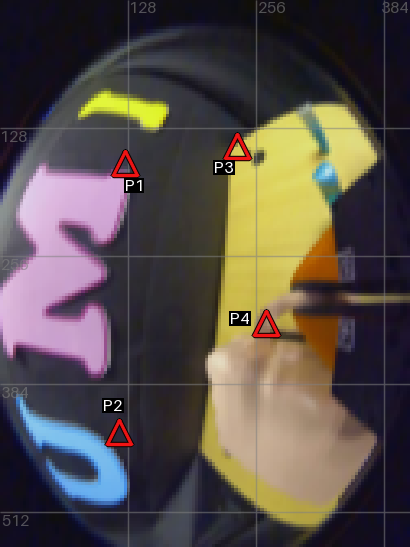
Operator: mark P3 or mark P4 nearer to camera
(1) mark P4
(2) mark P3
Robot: 1
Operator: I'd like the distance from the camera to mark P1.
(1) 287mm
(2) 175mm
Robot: 1
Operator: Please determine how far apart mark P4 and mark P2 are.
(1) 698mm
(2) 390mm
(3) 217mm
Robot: 2
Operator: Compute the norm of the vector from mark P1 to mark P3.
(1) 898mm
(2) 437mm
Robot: 2
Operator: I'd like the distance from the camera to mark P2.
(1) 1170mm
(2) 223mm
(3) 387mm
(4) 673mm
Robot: 2
